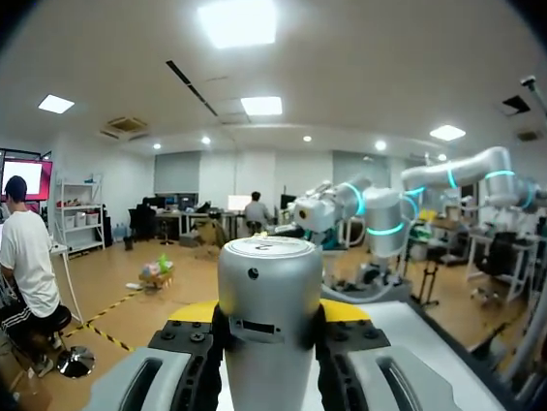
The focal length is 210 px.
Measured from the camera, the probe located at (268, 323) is 0.07 meters away.
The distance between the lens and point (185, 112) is 3.07 meters.
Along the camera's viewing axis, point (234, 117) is 3.51 meters out.
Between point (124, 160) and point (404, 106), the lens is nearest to point (404, 106).
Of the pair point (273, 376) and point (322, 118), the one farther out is point (322, 118).
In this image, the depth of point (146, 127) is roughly 3.39 meters.
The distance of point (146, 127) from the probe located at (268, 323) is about 4.52 meters.
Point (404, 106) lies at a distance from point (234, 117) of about 2.93 meters.
